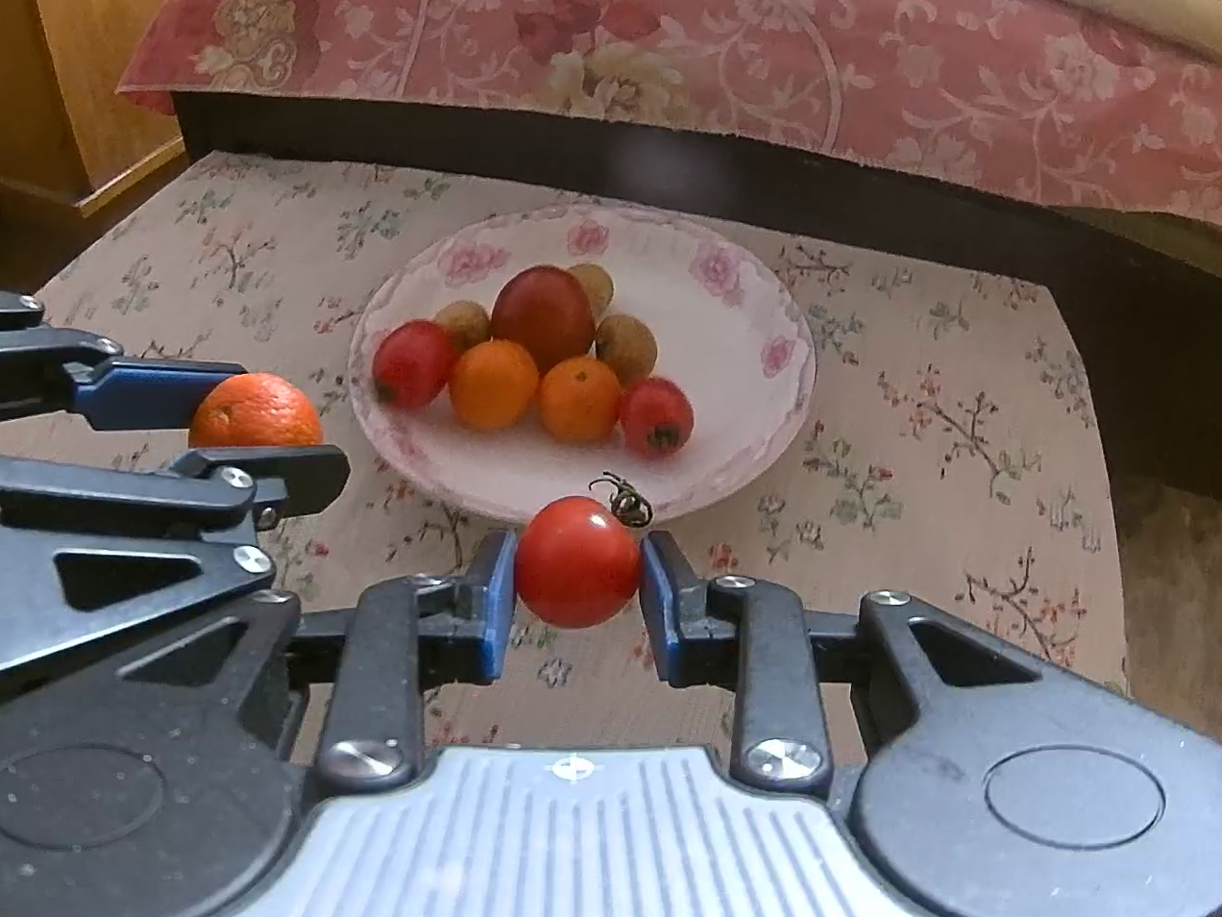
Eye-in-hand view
Do you know how wide the orange at pixel [493, 383] is? Measure in cm. Digits only.
3
how wide would u say the small red tomato at pixel [412, 360] is
Measure in cm. Digits only.
3
Distance of the orange at pixel [493, 383] relative to the flowered plate at pixel [733, 334]? Measure in cm. Digits only.
11
Estimate depth: the orange at pixel [493, 383]. Measure in cm. Digits only.
26
